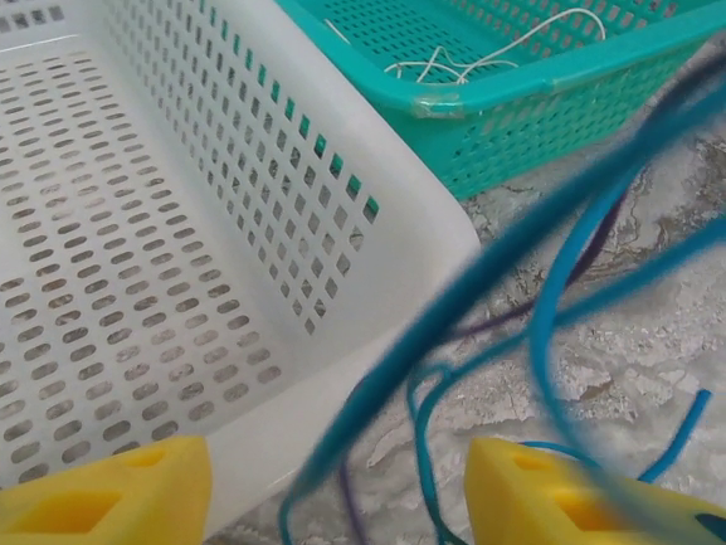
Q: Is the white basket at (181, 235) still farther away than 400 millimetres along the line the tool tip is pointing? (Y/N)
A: N
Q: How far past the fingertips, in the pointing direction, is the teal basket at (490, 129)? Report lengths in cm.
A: Something like 16 centimetres.
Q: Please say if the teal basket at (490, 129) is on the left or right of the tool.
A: For the teal basket at (490, 129), it's right.
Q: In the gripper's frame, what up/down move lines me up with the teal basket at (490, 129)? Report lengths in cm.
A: The gripper should go 4 centimetres up.
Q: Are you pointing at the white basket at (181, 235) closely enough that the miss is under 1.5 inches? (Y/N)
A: N
